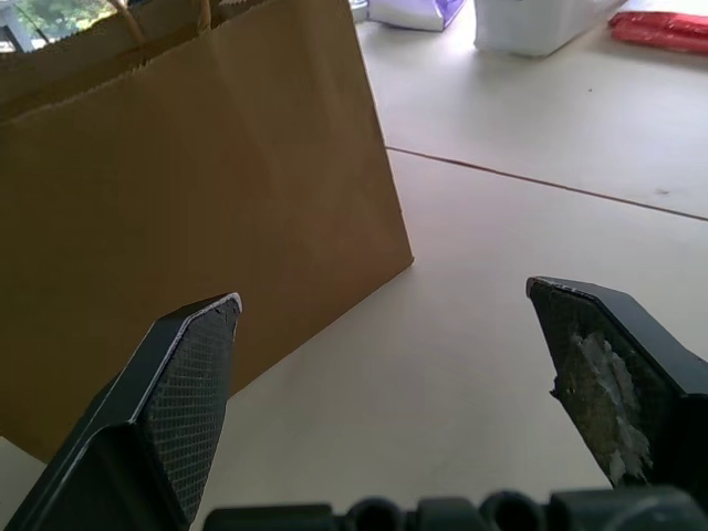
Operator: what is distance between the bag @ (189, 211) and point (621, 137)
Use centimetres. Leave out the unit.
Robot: 28.6
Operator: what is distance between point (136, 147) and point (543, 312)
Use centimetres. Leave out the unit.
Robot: 13.0
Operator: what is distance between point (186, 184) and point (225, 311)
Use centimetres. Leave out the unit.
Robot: 7.5
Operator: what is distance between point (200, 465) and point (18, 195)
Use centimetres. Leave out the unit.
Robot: 10.7
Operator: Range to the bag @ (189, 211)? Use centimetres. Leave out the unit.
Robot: 15.9
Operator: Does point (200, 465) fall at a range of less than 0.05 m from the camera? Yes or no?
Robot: No.
